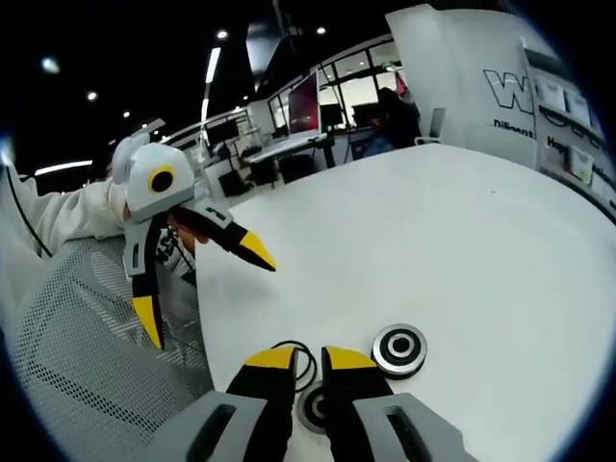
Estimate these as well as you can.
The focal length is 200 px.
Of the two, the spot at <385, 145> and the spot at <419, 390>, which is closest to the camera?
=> the spot at <419, 390>
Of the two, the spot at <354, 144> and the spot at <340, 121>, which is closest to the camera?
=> the spot at <354, 144>
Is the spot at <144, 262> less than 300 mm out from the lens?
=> yes
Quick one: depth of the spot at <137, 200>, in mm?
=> 132 mm
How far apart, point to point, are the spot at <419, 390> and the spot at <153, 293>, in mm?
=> 228 mm
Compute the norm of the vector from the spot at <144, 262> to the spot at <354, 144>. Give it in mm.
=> 2097 mm
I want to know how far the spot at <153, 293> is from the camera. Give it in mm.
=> 136 mm
